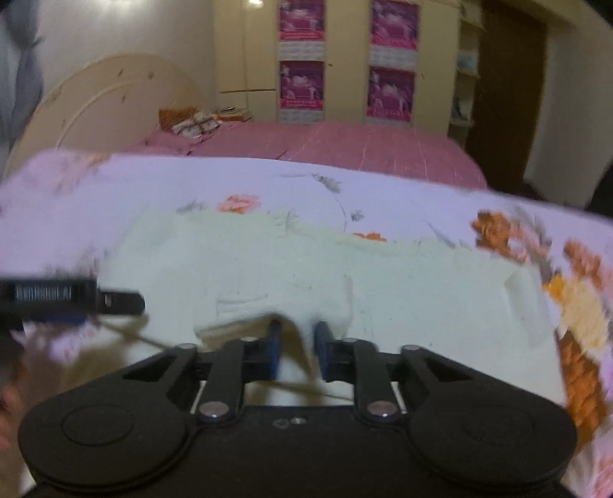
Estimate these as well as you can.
Give me the depth of the spot at pixel (425, 38). A rough figure will do. Tell me briefly. -> I'd estimate 5 ft.
Say the depth of the spot at pixel (300, 43). A rough figure will do. Tell me briefly. -> Looks like 6 ft.
What's the depth to the spot at pixel (253, 99)? A rough figure will do. Tell me briefly. -> I'd say 7 ft.
What distance separates the spot at pixel (439, 86) from the camera? A rough figure will do. Tell me briefly. -> 6 ft or so.
the depth at the spot at pixel (211, 32)? A rough figure will do. Tell me briefly. -> 6 ft from the camera.
The spot at pixel (456, 272) is less than 1.6 ft from camera, true? Return a boolean. -> true
